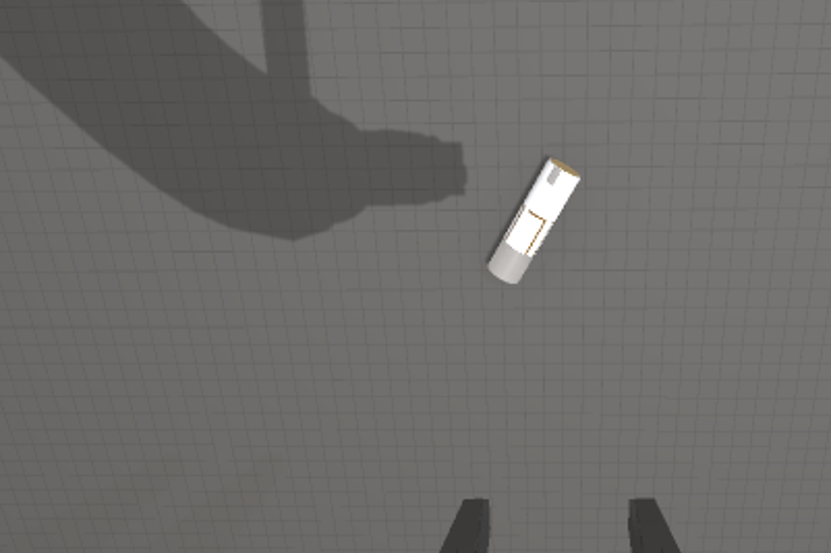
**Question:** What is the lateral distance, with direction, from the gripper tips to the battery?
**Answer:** Left 1.1 cm

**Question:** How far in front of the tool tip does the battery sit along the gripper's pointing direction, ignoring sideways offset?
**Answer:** ~26.7 cm

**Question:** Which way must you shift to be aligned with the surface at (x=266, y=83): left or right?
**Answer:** Left

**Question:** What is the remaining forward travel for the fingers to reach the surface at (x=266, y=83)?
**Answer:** ~28.5 cm

